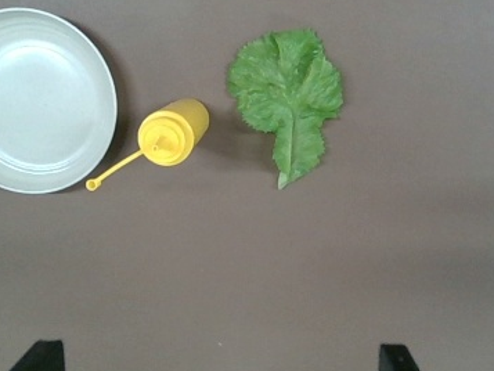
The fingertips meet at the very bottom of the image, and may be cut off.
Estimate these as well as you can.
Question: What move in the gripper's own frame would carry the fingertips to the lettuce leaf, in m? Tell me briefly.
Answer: Approximately 0.038 metres right, 0.094 metres up and 0.415 metres forward.

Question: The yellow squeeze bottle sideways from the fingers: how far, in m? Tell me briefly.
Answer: Maybe 0.061 metres left.

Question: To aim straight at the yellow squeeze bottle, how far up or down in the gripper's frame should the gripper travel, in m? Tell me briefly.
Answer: Looks like 0.051 metres up.

